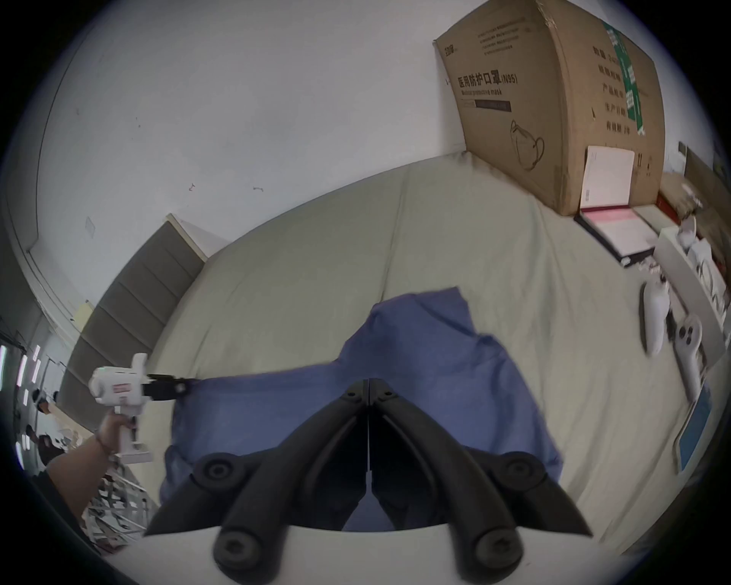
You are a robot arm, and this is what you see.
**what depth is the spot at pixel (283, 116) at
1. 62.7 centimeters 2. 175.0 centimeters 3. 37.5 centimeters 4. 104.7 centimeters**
1

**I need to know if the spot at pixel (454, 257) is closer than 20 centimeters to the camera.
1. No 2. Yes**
1

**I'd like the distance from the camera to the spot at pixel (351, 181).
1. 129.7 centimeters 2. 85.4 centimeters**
2

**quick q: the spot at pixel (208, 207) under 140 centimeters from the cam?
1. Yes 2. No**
1

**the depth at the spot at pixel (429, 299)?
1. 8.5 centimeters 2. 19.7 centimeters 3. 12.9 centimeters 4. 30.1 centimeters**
4

